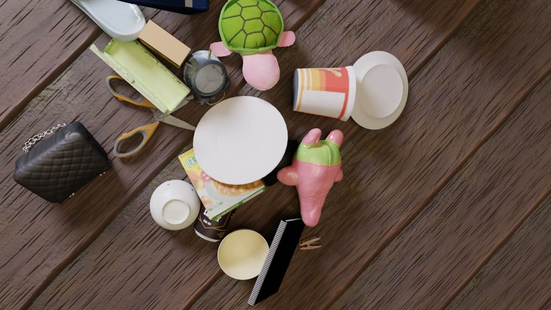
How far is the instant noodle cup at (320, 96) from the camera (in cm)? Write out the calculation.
Opposite edges: (292, 92), (355, 92)
Real span: about 14.2 cm
Span in pixels = 355 - 292 = 63 px
Focal length: about 390 px
Depth = focal length * real span / span in pixels = 390 * 14.2 / 63 = 87.9 cm
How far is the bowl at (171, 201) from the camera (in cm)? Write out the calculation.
Opposite edges: (149, 204), (200, 204)
Real span: about 11.4 cm
Span in pixels = 200 - 149 = 51 px
Depth = focal length * real span / span in pixels = 390 * 11.4 / 51 = 87.2 cm
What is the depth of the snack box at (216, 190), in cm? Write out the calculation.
Opposite edges: (190, 149), (223, 215)
Real span: about 16.2 cm
Span in pixels = sqrt((223 - 190)^2 + (215 - 149)^2) = 74 px
Depth = focal length * real span / span in pixels = 390 * 16.2 / 74 = 85.4 cm
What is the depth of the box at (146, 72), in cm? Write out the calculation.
Opposite edges: (93, 44), (169, 113)
Real span: about 21.0 cm
Span in pixels = sqrt((169 - 93)^2 + (113 - 44)^2) = 103 px
Depth = focal length * real span / span in pixels = 390 * 21.0 / 103 = 79.5 cm
